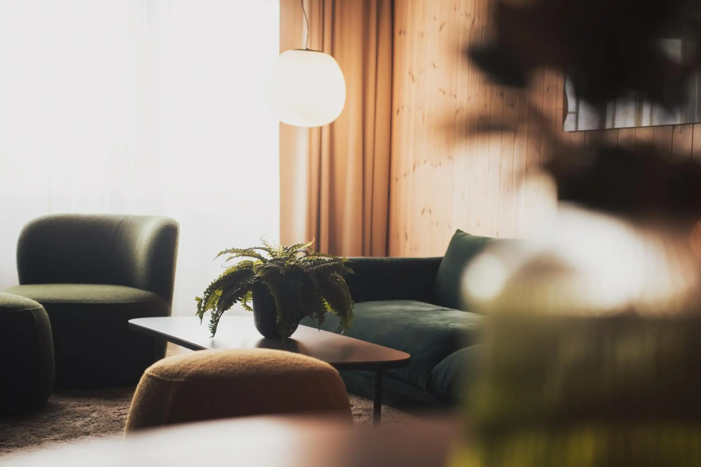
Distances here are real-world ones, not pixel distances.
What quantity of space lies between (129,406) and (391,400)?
1.09 meters

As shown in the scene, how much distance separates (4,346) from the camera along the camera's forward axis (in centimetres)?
284

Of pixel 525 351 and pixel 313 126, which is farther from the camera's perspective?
pixel 313 126

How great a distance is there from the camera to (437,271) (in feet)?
12.5

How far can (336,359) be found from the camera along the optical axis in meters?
2.22

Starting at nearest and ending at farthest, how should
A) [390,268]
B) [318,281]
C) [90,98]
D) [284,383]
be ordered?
1. [284,383]
2. [318,281]
3. [390,268]
4. [90,98]

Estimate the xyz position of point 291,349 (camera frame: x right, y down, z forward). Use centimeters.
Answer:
(-19, 37, 241)

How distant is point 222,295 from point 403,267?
4.58 ft

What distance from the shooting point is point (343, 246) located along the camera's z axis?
16.8 feet

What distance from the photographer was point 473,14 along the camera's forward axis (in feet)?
1.34

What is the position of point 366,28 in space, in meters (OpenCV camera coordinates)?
(0.11, -1.40, 5.13)

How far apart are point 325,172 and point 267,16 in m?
1.09

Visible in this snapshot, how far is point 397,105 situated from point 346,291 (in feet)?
9.11

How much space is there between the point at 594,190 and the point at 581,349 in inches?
2.3

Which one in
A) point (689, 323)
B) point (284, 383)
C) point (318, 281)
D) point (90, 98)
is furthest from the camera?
point (90, 98)

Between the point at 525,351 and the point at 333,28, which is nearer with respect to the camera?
the point at 525,351

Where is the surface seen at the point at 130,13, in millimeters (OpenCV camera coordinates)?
(-1339, -1335, 4555)

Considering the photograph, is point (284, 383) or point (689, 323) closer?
point (689, 323)

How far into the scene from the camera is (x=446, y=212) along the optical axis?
4559 millimetres

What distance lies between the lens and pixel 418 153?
482 cm

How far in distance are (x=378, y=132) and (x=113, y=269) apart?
2.06 meters

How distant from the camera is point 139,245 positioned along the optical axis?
3752 millimetres

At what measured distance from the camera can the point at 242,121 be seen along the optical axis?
489cm
